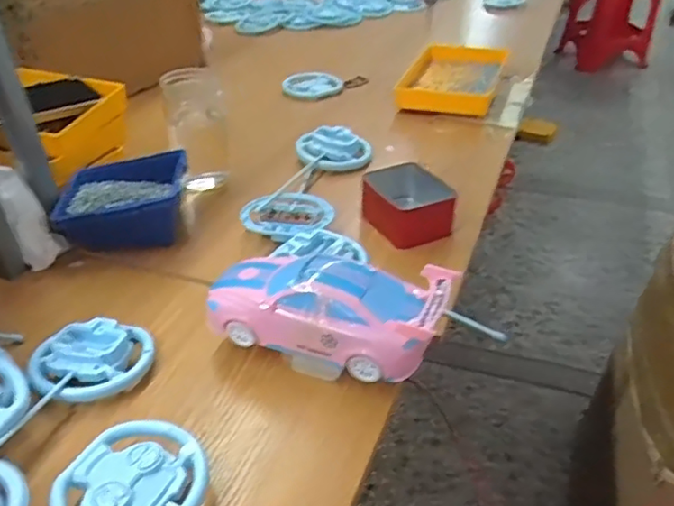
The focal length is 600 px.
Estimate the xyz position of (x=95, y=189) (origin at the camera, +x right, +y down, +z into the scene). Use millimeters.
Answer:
(-279, -71, 686)

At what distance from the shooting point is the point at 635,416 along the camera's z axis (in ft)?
2.856

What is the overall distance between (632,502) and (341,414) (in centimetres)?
65.2

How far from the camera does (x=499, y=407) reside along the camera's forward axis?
1.384 meters

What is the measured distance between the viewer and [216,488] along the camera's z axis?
1.408 feet

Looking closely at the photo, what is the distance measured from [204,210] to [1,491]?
1.450 feet

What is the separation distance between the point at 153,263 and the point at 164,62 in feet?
1.766

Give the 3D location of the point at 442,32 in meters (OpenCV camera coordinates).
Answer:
(0.251, -0.521, 1.509)

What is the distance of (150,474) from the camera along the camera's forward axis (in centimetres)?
40.0

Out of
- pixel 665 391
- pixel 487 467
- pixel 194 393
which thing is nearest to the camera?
pixel 194 393

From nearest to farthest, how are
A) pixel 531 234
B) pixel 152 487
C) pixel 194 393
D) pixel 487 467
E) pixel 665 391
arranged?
pixel 152 487, pixel 194 393, pixel 665 391, pixel 487 467, pixel 531 234

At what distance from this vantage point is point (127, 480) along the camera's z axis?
0.393 m

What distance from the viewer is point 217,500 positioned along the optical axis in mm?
419

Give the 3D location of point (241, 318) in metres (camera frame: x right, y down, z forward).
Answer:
(-0.080, 0.055, 0.486)

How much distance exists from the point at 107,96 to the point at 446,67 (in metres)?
0.553

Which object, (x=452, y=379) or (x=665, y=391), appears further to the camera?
(x=452, y=379)

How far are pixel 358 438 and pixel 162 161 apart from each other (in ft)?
1.378

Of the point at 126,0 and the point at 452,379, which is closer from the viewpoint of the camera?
the point at 126,0

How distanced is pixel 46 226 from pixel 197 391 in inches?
11.07

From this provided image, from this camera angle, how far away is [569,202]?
187.2 centimetres

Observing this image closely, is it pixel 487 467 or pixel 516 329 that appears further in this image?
pixel 516 329

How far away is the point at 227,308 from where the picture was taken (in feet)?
1.621

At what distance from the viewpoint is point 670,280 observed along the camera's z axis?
2.768ft
